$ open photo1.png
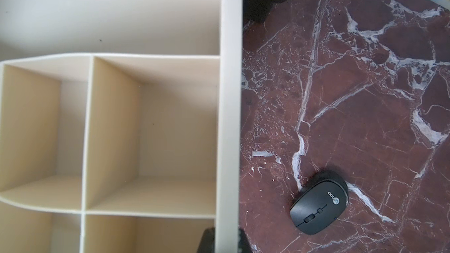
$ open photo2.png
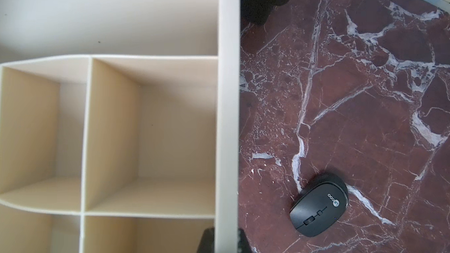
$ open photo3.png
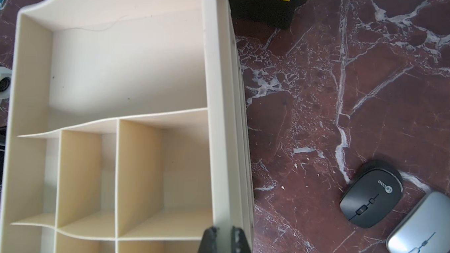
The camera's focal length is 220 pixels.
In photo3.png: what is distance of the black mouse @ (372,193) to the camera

32.4 cm

